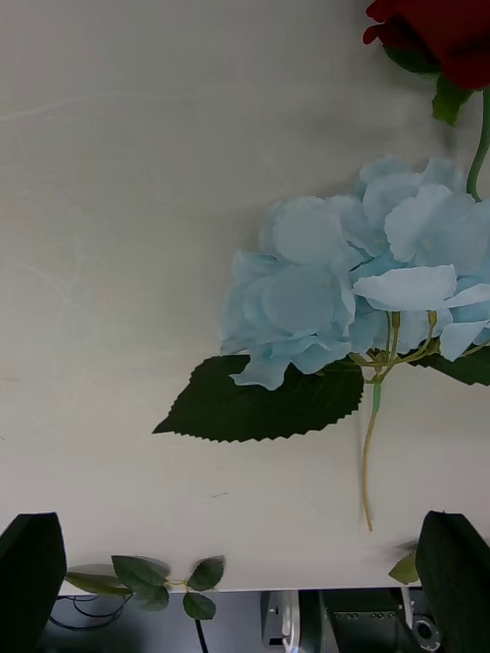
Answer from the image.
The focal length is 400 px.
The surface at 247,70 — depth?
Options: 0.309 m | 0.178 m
0.178 m
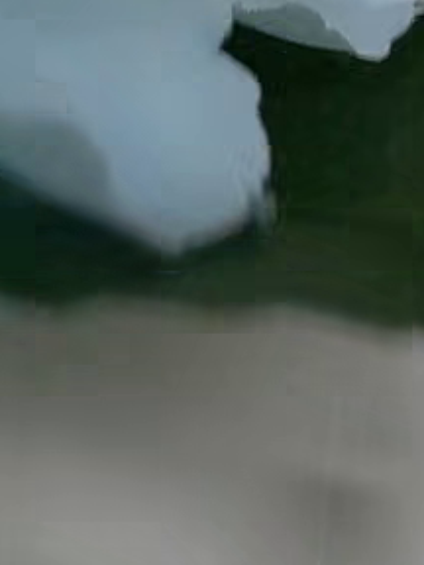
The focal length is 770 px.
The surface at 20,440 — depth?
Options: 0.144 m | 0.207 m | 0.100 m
0.144 m
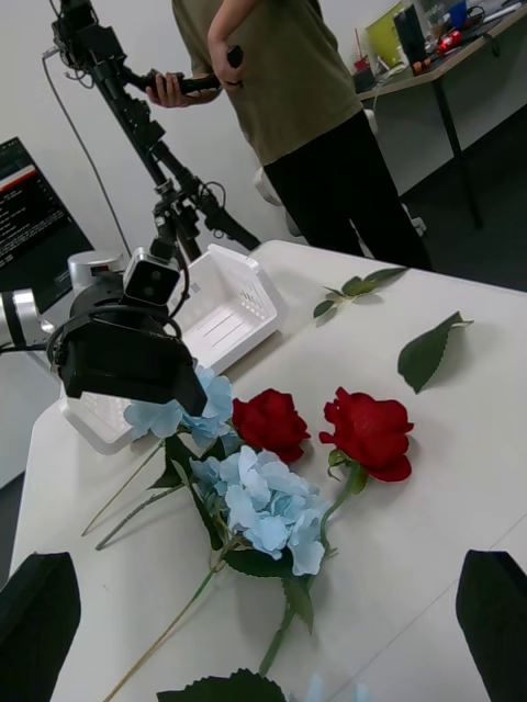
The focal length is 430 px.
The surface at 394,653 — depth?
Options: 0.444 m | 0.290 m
0.290 m
